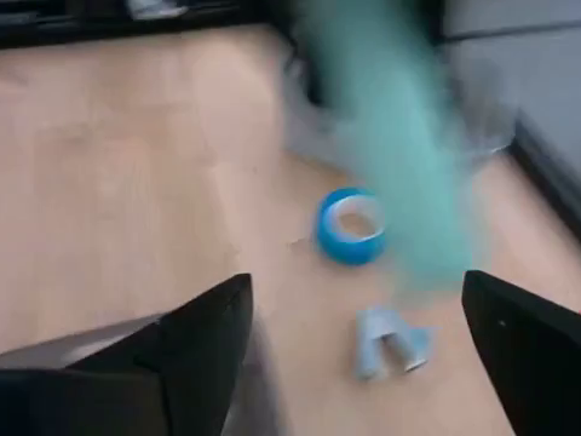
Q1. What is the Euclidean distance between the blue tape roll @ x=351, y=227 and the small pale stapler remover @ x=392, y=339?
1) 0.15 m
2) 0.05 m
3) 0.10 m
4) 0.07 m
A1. 3

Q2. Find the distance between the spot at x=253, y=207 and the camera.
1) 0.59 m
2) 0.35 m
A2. 2

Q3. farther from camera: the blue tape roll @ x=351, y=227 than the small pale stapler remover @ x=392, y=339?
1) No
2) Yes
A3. 2

